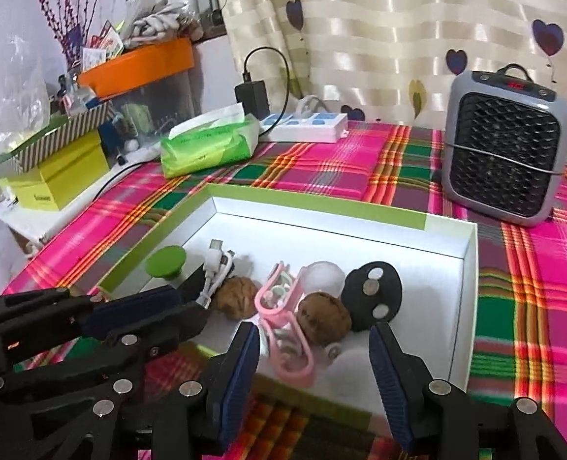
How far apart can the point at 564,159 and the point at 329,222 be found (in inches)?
8.57

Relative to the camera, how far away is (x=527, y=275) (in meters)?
0.178

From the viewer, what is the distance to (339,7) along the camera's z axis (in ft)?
1.288

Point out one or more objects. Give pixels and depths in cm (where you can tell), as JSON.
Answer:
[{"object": "coiled white cable", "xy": [211, 258]}, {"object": "pink clip", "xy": [287, 313], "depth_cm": 17.4}, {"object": "walnut", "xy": [325, 310], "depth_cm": 16.3}, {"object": "grey heater", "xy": [506, 165], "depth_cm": 20.2}, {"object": "black disc", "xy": [373, 291], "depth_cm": 16.8}, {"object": "green tissue pack", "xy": [210, 146], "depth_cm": 40.4}]

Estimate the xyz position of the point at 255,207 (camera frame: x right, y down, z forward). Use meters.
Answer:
(-0.026, -0.021, 0.279)

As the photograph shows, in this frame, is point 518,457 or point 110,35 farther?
point 110,35

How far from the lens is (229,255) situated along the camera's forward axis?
216 millimetres

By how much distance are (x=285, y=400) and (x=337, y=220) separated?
14.8 centimetres

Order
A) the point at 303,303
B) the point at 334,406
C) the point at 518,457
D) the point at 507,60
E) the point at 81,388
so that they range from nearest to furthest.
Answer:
the point at 518,457, the point at 81,388, the point at 334,406, the point at 303,303, the point at 507,60

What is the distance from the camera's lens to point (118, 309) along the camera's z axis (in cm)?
13.0

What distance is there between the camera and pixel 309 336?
0.530 ft

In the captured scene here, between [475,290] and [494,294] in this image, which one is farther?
[494,294]

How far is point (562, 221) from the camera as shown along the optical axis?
21.8cm

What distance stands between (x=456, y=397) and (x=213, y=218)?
27.3 cm

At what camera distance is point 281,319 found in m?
0.171

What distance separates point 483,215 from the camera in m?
0.245

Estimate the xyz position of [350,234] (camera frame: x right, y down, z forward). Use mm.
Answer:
(55, 4, 245)

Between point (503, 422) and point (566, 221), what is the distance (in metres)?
0.298
